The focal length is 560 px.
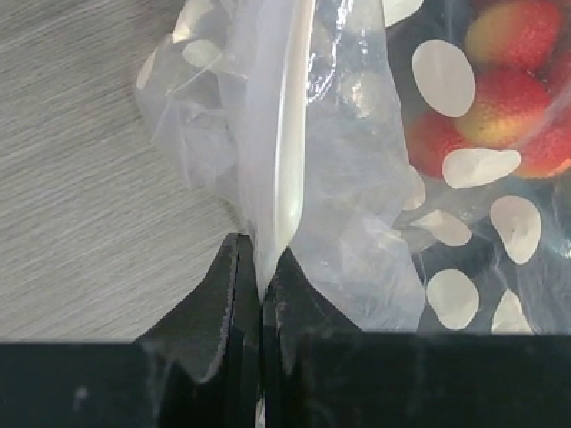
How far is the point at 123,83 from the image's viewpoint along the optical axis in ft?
0.956

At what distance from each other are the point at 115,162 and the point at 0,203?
63mm

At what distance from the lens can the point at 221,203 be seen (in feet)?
1.094

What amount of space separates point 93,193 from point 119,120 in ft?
0.142

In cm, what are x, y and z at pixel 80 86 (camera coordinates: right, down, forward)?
(-10.6, -6.6, 28.5)

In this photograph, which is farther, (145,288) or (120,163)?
(145,288)

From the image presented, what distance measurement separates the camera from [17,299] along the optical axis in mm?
312

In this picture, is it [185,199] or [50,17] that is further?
[185,199]

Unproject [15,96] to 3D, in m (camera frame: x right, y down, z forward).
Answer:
(-0.137, -0.059, 0.276)

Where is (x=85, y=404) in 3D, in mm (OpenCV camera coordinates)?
(-11, 11, 32)

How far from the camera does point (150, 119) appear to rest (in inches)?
11.77

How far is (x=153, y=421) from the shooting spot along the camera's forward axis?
38 mm

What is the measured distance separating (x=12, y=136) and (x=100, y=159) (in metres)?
0.046

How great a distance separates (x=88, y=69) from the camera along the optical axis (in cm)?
28.3

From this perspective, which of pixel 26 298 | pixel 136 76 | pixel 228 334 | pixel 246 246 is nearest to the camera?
pixel 228 334

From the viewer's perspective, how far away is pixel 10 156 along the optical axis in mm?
285

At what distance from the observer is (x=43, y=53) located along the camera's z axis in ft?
0.897

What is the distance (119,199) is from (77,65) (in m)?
0.076

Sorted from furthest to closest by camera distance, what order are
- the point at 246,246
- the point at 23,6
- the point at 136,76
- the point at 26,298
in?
the point at 26,298
the point at 136,76
the point at 23,6
the point at 246,246

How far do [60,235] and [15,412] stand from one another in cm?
29.7

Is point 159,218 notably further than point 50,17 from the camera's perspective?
Yes

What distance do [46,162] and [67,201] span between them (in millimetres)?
24

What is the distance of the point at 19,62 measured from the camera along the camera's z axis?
27.1 cm
